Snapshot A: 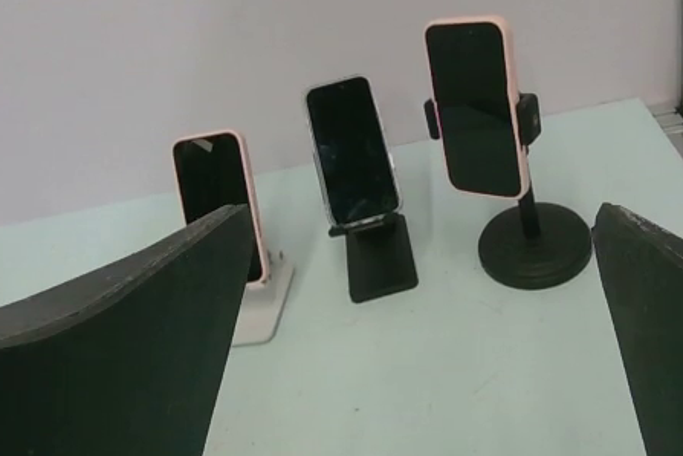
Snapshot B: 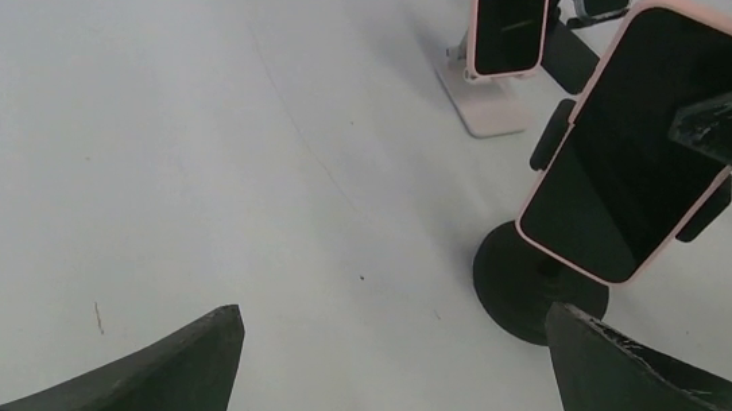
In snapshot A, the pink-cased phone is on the right.
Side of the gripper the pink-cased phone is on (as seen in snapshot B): right
